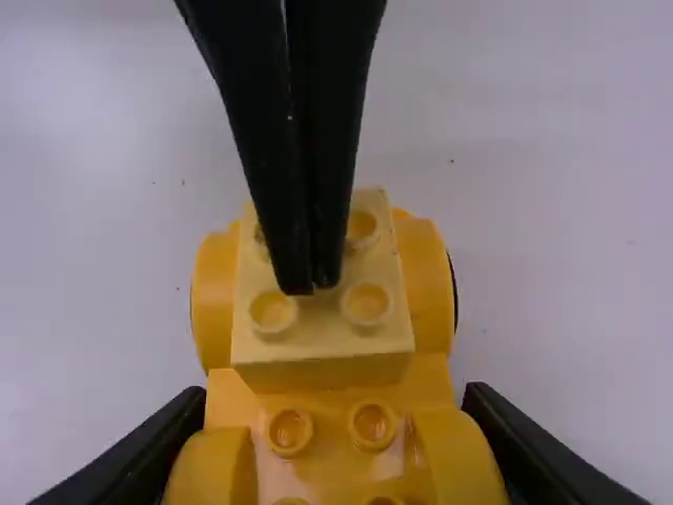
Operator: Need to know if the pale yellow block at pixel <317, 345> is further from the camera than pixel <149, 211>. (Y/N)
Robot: N
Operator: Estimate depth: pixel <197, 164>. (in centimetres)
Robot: 14.8 centimetres from the camera.
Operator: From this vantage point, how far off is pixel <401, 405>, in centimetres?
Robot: 8.4 centimetres.
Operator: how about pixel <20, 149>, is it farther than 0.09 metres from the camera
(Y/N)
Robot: Y
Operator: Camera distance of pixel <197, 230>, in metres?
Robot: Maybe 0.132 metres.
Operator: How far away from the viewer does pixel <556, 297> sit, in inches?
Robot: Maybe 4.6 inches.
